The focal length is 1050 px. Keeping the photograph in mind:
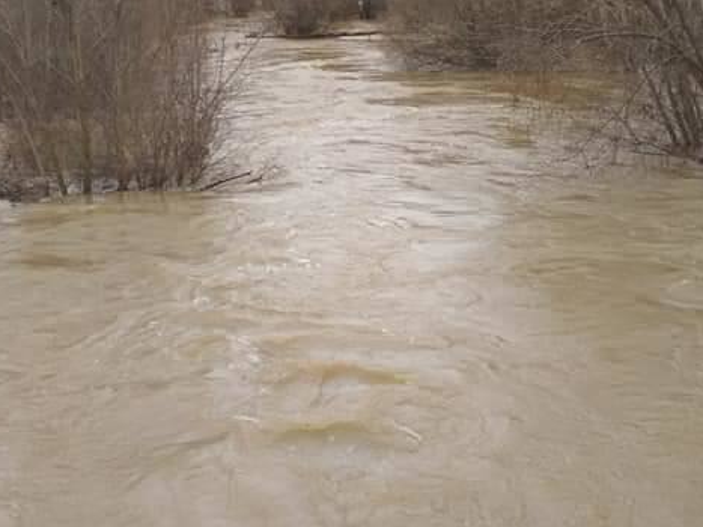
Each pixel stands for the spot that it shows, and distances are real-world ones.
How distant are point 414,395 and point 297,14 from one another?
2809 centimetres

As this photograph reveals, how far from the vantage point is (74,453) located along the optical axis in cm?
462

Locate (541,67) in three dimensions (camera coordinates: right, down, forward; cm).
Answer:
(233, -241, 1270)

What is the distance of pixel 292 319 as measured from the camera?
629cm

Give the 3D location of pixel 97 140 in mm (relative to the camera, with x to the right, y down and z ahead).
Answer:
(-2437, -1180, 10038)

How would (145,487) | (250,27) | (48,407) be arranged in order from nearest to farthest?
(145,487) → (48,407) → (250,27)

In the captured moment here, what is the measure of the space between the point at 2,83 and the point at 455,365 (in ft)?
19.0

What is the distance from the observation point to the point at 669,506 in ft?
13.3

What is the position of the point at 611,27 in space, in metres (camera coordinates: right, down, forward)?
(2.60, -2.35, 10.27)

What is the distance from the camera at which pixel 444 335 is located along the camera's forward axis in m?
6.02

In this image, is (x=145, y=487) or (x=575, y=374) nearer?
(x=145, y=487)

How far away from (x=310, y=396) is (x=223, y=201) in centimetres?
479

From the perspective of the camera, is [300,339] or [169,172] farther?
[169,172]

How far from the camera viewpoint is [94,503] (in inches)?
165

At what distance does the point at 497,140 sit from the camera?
42.9 ft

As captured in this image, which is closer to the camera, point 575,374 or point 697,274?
point 575,374

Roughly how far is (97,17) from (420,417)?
232 inches

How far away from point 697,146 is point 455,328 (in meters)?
6.25

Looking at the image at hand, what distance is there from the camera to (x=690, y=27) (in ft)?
32.0

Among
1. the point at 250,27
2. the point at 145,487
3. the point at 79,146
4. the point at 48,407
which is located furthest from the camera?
the point at 250,27

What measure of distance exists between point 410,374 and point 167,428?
1283 millimetres

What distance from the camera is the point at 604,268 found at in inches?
290

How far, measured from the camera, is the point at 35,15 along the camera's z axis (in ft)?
30.7
